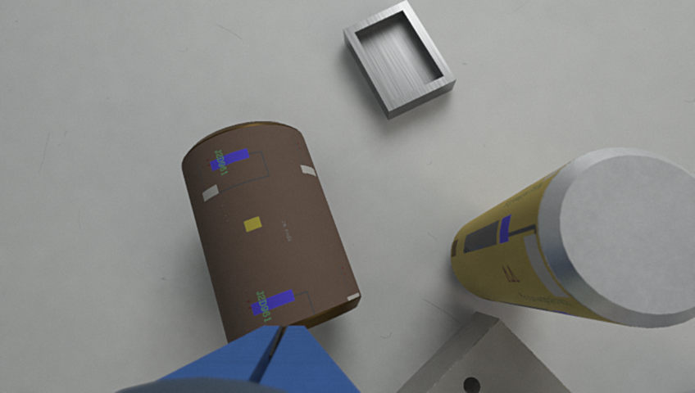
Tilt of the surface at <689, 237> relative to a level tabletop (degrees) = 0
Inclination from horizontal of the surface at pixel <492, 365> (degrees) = 0
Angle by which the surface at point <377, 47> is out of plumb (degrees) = 90
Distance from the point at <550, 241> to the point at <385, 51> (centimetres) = 20.2
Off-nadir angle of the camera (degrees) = 14
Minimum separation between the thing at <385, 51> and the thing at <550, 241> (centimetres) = 9.0
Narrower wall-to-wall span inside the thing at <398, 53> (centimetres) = 3.9
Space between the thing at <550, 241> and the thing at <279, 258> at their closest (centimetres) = 5.9
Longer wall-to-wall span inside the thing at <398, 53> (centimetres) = 6.1
